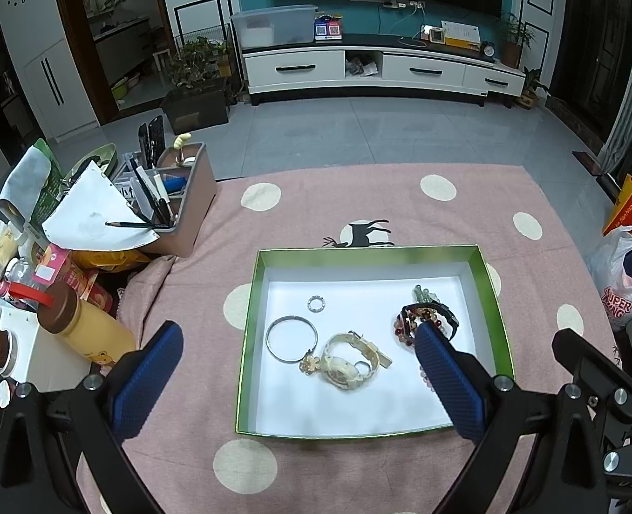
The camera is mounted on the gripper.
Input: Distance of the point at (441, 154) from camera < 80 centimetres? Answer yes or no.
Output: no
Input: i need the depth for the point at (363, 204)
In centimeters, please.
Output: roughly 47 centimetres
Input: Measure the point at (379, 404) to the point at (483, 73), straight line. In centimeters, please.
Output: roughly 213 centimetres
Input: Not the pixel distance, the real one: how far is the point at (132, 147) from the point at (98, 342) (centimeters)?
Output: roughly 171 centimetres
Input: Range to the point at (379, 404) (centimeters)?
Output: roughly 29 centimetres
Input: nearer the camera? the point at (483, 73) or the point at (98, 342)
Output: the point at (98, 342)
